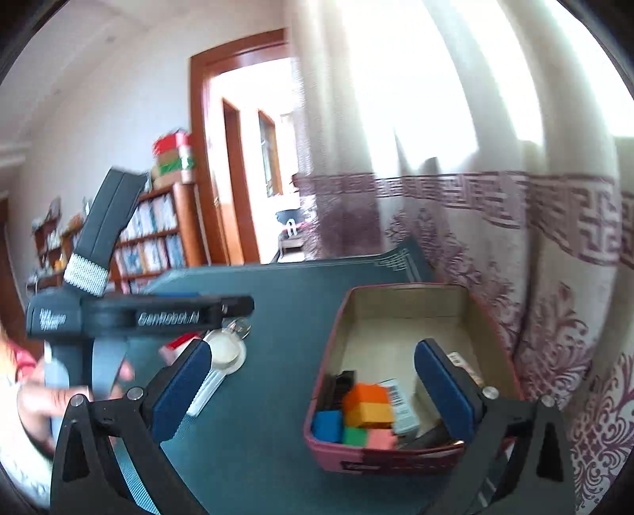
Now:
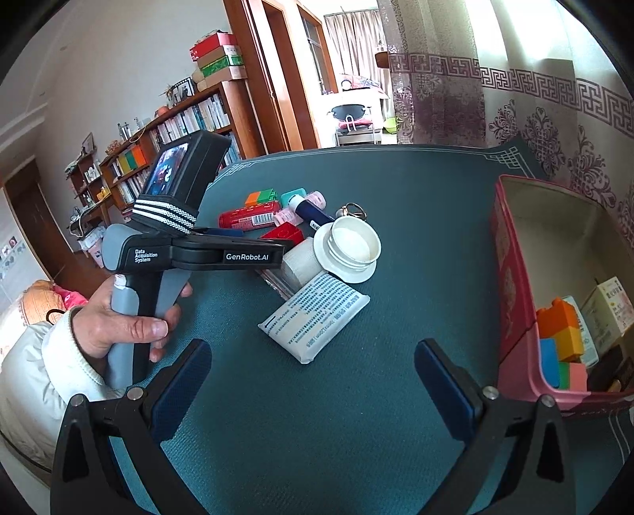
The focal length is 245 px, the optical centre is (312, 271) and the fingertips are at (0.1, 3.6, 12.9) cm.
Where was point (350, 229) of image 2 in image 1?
[217, 340]
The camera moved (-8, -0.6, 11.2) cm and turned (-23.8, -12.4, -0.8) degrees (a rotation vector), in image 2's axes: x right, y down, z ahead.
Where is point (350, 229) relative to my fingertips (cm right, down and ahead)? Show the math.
Match in image 1: (217, 340)
Lens distortion: too large to triangulate
Depth: about 22.7 cm
Right of the camera = (x - centre x) * depth / focal length = (350 - 312) * 22.7 / 245 = 3.5 cm
Down from the camera = (y - centre y) * depth / focal length = (229 - 271) * 22.7 / 245 = -3.9 cm
From the fingertips = (right, down, depth) - fingertips = (3.5, -3.9, 22.7) - (0.1, 3.6, 12.9) = (3.4, -7.5, 9.8) cm
Between the fingers? no
